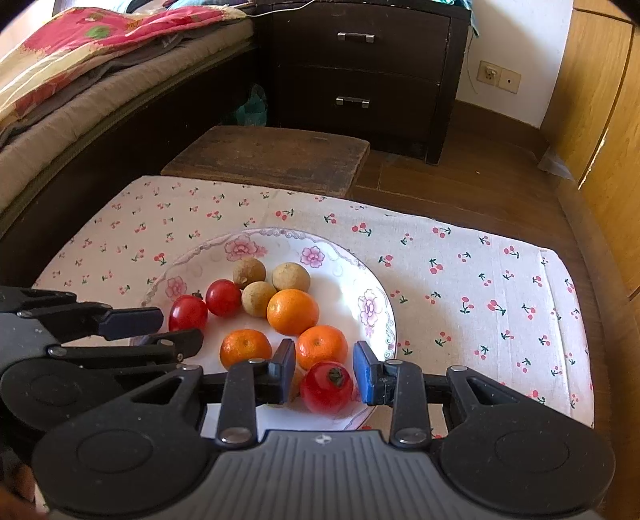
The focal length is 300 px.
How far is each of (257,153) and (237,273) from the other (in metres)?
0.235

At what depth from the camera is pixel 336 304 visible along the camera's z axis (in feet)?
0.737

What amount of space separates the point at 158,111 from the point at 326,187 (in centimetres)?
37.4

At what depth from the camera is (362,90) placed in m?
0.692

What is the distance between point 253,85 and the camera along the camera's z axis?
69.6 cm

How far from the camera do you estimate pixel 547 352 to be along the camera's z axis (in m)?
0.196

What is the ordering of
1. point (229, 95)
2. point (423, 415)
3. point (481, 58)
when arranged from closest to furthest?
point (423, 415) < point (229, 95) < point (481, 58)

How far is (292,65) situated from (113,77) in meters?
0.521

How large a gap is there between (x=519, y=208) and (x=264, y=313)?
84.7 cm

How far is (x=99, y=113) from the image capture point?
0.299 m

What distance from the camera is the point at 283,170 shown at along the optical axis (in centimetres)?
35.5

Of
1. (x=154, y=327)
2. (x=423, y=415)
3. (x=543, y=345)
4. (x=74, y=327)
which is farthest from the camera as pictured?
(x=543, y=345)

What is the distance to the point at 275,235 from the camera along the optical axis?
0.244 meters

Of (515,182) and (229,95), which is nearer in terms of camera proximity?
(229,95)

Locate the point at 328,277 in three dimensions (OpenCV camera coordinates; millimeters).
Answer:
(5, 0, 234)

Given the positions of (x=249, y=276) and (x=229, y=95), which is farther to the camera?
(x=229, y=95)

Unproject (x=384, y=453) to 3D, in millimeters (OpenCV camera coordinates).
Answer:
(12, 35, 52)

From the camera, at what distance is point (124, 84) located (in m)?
0.320

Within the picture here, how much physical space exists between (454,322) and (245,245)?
0.601ft

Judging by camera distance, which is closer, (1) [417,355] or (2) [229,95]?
(1) [417,355]

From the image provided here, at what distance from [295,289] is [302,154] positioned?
0.812 feet

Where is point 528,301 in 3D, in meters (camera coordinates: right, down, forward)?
(0.192, 0.021, 0.230)

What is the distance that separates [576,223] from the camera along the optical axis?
2.137ft
